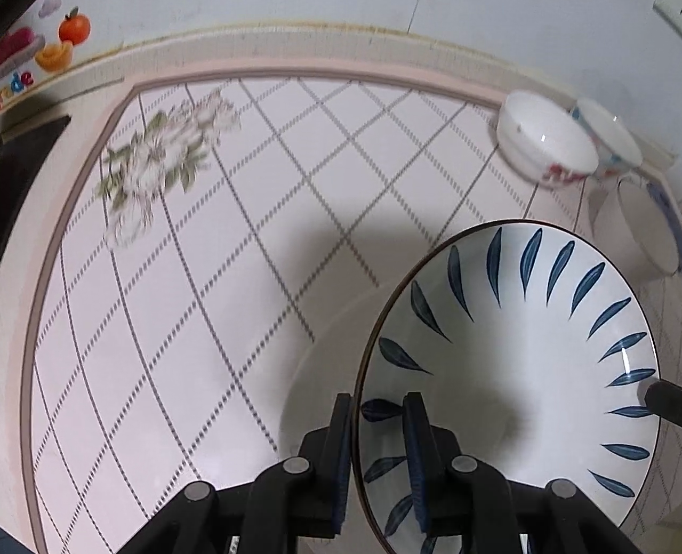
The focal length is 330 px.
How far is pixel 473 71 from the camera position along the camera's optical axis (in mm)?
338

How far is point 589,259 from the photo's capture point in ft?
0.44

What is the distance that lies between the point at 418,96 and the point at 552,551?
39.4cm

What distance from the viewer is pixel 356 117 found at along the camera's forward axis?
30.0cm

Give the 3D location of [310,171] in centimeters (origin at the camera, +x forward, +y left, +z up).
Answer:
(26.6, 2.7, 8.9)

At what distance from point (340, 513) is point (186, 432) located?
15.8 centimetres

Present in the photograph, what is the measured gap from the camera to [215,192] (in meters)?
0.25

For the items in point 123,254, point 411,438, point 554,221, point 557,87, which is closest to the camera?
point 411,438

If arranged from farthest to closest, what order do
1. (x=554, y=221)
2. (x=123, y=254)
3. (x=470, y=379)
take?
1. (x=554, y=221)
2. (x=123, y=254)
3. (x=470, y=379)

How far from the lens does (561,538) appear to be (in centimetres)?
3.8

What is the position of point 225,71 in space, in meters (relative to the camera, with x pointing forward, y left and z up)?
(0.327, 0.147, 0.255)

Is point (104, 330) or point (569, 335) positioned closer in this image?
point (569, 335)

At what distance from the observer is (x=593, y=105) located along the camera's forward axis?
0.29 meters

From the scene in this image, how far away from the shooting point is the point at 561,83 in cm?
32.5

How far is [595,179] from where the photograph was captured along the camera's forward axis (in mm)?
317

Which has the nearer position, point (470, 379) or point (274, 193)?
point (470, 379)

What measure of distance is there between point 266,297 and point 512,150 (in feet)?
0.84

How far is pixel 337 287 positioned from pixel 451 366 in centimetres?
10.7

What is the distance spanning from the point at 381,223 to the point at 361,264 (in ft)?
0.13

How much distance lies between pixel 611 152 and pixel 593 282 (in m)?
0.26

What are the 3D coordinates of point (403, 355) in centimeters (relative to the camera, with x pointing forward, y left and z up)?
(12.7, -2.5, -3.2)

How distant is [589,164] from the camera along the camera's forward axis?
24.0 centimetres
